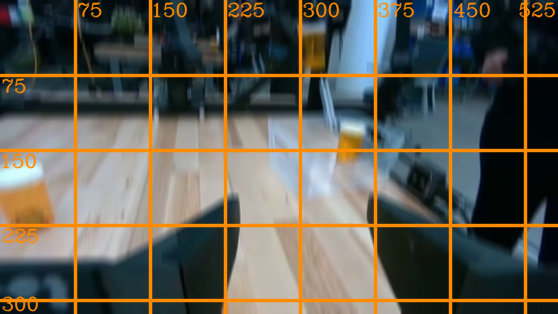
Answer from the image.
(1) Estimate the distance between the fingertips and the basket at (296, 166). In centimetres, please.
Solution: roughly 29.1cm
